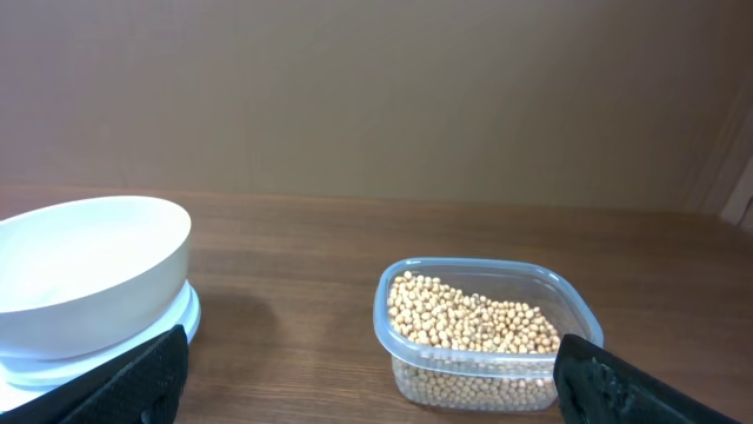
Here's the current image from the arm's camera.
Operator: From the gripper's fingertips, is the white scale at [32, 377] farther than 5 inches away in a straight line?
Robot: yes
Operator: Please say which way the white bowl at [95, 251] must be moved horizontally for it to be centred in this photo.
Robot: right
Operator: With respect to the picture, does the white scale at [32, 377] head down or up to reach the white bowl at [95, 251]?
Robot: up
